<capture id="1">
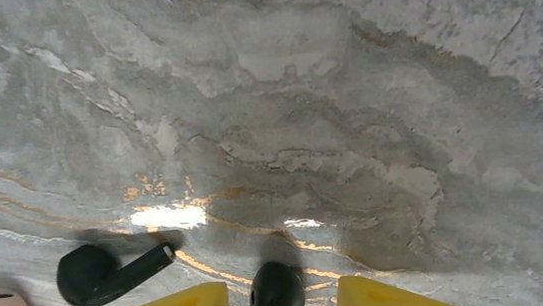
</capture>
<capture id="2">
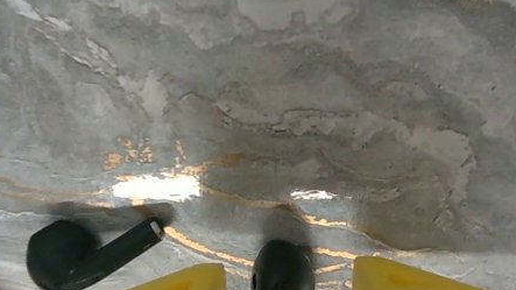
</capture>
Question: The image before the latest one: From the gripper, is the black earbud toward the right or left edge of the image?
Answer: left

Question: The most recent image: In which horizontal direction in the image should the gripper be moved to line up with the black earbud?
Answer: left

